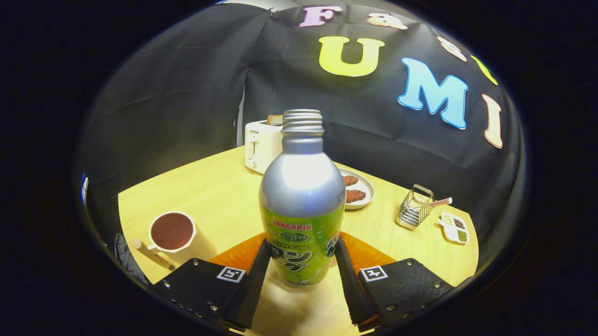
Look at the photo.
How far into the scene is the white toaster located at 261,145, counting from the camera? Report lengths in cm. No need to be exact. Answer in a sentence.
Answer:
I'd estimate 42 centimetres.
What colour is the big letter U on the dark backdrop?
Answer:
Yellow
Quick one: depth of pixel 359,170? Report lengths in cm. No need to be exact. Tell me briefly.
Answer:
Approximately 63 centimetres.
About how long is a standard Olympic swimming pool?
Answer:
50 metres
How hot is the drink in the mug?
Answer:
Can't tell from a photo
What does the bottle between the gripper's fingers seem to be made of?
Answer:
Metal, probably aluminium
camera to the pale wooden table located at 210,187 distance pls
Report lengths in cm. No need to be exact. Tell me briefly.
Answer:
Maybe 39 centimetres.
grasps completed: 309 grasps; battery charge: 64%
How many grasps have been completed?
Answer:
309 grasps have been completed.
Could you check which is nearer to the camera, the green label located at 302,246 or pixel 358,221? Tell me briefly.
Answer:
Closer: the green label located at 302,246
